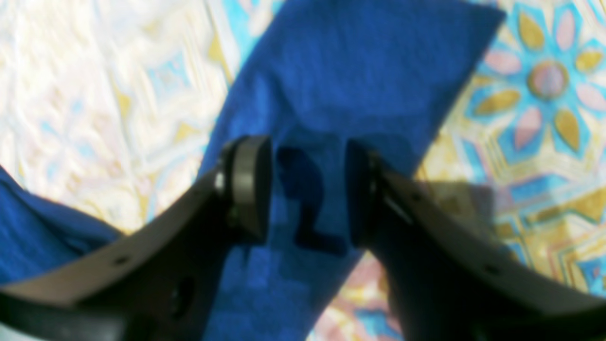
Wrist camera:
range to point (487, 131): 11.6 cm
distance from point (410, 53) to point (487, 131): 5.0 cm
depth order point (419, 29) vs point (411, 289) - farther: point (419, 29)
point (270, 73) depth from viewpoint: 13.9 cm
